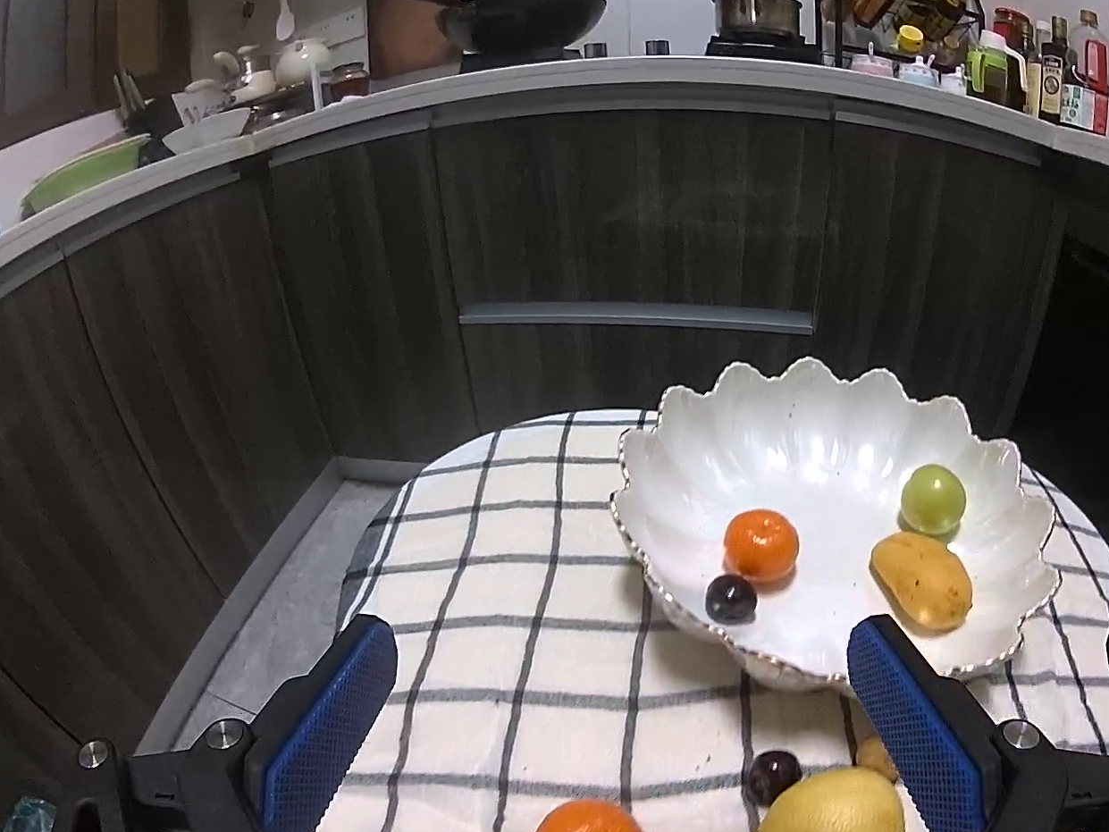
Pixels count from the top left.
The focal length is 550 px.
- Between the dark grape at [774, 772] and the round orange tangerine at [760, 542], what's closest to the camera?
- the dark grape
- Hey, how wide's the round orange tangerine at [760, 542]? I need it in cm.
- 4.5 cm
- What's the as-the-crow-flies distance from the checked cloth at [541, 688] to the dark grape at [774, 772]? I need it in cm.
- 13.1 cm
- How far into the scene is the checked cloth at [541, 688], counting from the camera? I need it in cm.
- 27.9 cm
